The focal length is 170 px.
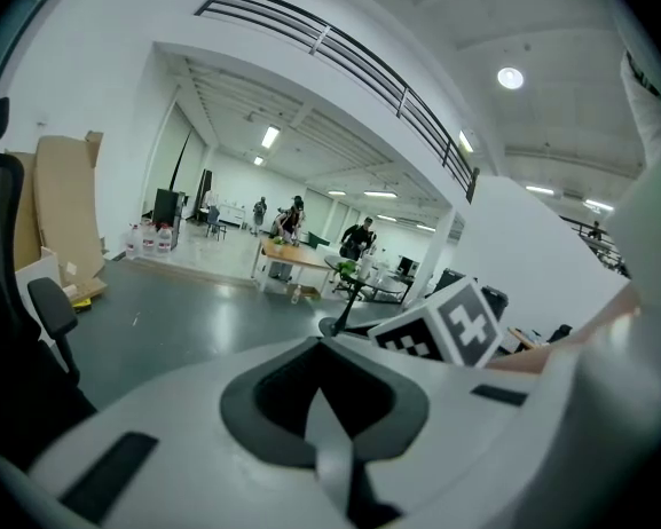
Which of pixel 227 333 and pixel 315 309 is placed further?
pixel 315 309

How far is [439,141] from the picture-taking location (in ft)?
7.794

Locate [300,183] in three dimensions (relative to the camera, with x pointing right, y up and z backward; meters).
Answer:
(-0.888, 2.439, -4.827)

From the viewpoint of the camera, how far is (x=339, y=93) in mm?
1378

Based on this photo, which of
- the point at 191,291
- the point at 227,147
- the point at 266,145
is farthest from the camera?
the point at 227,147

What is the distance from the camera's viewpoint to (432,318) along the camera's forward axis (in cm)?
9.7

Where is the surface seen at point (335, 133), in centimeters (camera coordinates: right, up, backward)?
(9.4, 212.4, -236.4)

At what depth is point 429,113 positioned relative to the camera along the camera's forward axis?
1989 millimetres

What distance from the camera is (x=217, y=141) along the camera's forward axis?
3520 millimetres

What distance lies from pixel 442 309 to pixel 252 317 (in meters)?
1.632

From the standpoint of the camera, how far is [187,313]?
1.116 metres

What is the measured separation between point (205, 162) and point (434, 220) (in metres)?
6.437

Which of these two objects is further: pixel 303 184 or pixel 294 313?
pixel 303 184

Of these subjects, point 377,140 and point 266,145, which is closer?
point 377,140

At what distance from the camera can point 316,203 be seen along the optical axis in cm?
487.8

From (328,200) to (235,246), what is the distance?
2.932m

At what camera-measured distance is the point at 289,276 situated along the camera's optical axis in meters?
3.052

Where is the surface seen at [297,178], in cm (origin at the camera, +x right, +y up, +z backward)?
(-96.7, 254.8, -465.8)

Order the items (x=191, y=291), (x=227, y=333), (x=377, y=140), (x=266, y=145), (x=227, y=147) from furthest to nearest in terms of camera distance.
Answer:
1. (x=227, y=147)
2. (x=266, y=145)
3. (x=377, y=140)
4. (x=191, y=291)
5. (x=227, y=333)

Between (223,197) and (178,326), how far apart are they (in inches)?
179.69

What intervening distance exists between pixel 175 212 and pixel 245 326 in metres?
2.264

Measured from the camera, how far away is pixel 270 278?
2.827 meters

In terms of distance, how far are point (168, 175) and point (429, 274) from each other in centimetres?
556.3
